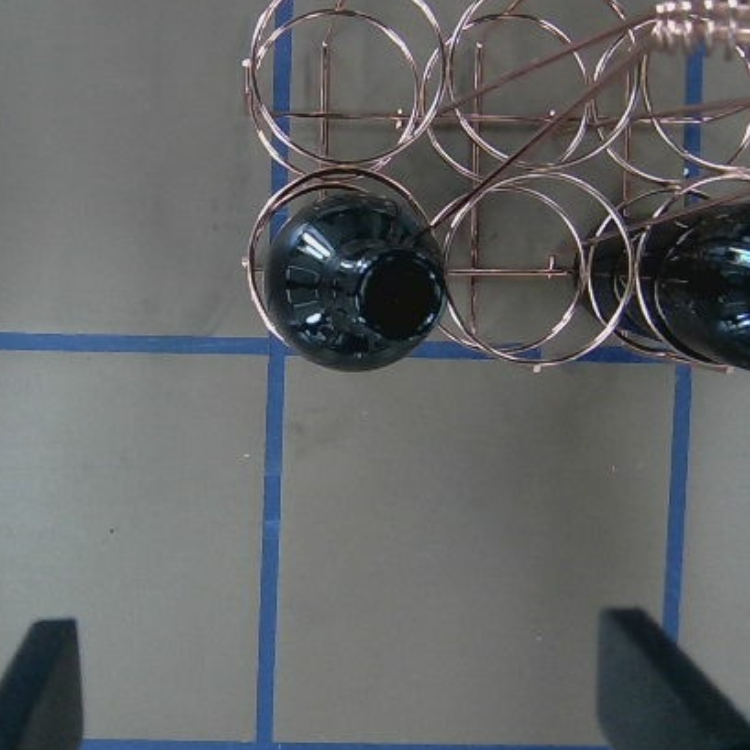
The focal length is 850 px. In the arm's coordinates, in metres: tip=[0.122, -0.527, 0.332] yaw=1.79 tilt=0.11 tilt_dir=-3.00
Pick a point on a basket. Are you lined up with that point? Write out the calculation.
Basket: pixel (523, 118)
Spot straight below the gripper: (289, 427)
Offset right in the picture ~ 0.137 m
Offset up in the picture ~ 0.175 m
Picture right, in the arm's axes = (cos(yaw), sin(yaw)) = (cos(1.79), sin(1.79)) = (-0.217, 0.976)
Picture up, in the arm's axes = (-sin(yaw), cos(yaw)) = (-0.976, -0.217)
Move = offset right * picture right + offset up * picture up = 0.137 * (-0.217, 0.976) + 0.175 * (-0.976, -0.217) = (-0.201, 0.096) m
Goal = tip + move = (0.122, -0.527) + (-0.201, 0.096) = (-0.079, -0.431) m
Distance to move = sqrt((-0.201)**2 + 0.096**2) = 0.223 m
Lined up (within 0.02 m)? 0.223 >= 0.02, so no
